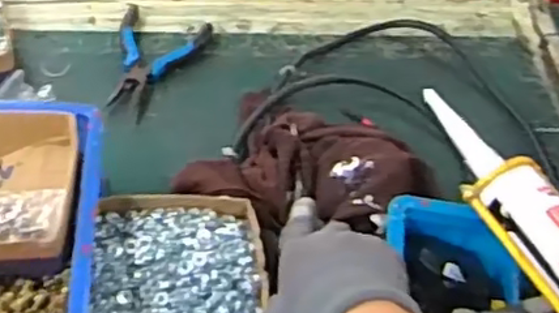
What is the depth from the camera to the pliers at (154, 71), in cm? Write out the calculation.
Edges: (135, 5), (109, 109)
Physical span across the view ≈ 10.9 cm
Span in pixels = sqrt((135 - 109)^2 + (109 - 5)^2) = 107 px
Focal length ≈ 790 px
Distance = focal length * physical span / span in pixels = 790 * 10.9 / 107 = 80.5 cm
